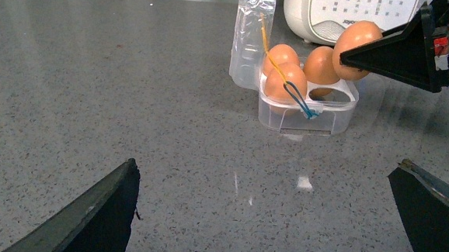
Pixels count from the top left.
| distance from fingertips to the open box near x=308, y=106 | 0.204 m |
